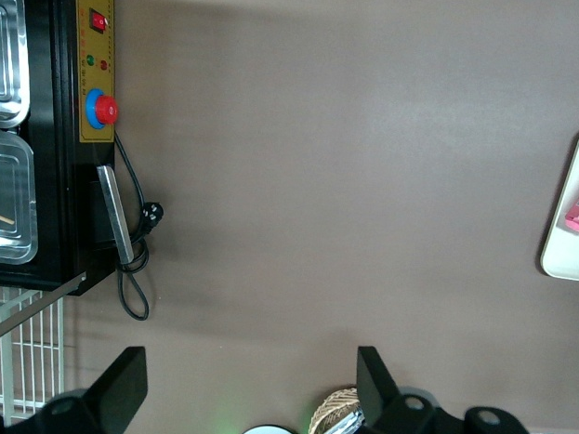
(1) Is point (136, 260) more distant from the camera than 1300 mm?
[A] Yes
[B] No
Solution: B
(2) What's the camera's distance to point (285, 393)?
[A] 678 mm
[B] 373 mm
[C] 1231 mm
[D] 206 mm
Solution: A
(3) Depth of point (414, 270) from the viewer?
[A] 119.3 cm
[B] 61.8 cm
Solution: B
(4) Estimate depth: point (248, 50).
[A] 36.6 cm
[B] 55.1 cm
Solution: B
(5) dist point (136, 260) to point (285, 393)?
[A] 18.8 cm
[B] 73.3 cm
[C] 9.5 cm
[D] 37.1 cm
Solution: D
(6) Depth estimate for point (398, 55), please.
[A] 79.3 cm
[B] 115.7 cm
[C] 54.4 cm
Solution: C
